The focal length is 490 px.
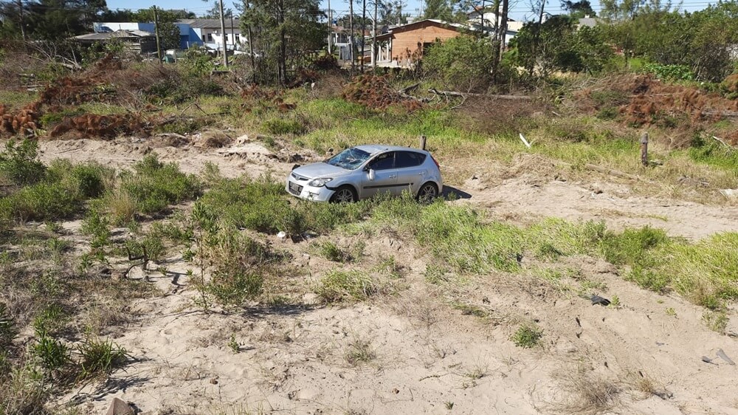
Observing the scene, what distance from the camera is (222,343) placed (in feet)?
19.2

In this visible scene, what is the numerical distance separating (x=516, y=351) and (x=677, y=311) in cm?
266

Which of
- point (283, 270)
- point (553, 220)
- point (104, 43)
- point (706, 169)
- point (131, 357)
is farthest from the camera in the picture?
point (104, 43)

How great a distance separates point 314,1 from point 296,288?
2728 cm

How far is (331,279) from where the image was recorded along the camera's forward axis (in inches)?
294

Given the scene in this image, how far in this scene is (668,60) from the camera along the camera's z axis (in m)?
32.5

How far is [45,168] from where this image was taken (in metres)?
12.3

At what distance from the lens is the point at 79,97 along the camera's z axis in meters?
23.6

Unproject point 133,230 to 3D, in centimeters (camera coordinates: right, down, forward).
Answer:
(-434, 43, 900)

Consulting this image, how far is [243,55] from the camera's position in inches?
1210

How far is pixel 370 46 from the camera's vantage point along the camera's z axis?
180 feet

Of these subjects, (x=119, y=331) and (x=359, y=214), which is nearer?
(x=119, y=331)

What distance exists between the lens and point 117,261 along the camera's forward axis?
312 inches

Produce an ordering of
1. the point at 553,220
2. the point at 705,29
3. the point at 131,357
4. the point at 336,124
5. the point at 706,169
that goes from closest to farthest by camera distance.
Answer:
the point at 131,357 < the point at 553,220 < the point at 706,169 < the point at 336,124 < the point at 705,29

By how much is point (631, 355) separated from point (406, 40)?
4029 centimetres

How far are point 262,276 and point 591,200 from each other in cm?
882

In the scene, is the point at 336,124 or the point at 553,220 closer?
the point at 553,220

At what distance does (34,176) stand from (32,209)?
9.17 ft

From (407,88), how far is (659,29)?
20.8 m

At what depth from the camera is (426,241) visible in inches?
353

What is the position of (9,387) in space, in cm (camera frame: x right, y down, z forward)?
(-340, 170, 463)

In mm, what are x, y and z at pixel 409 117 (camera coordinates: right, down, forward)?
(1803, -3979, 21531)
